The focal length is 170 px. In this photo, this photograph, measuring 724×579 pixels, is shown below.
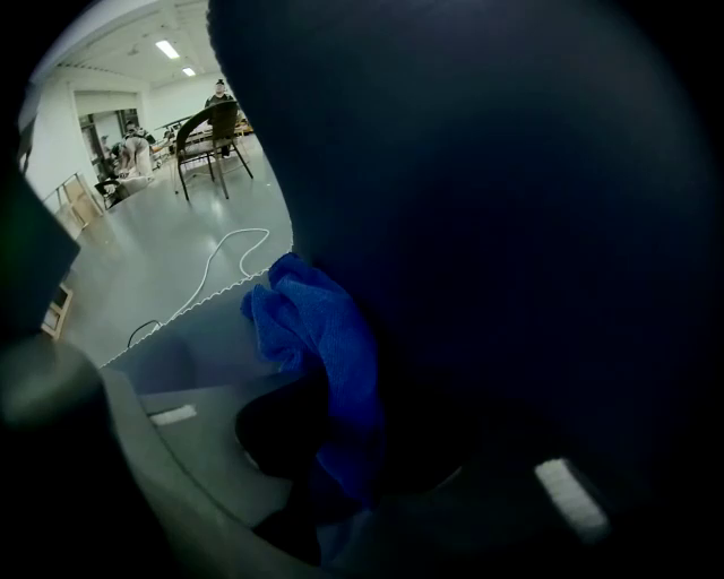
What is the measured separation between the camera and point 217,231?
78.7 centimetres

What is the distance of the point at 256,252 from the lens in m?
0.729

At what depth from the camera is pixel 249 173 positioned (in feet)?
3.965

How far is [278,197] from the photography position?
107.7cm

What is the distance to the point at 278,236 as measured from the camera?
31.93 inches

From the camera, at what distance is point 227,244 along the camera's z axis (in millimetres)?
737

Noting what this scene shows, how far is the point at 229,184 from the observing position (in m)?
1.161
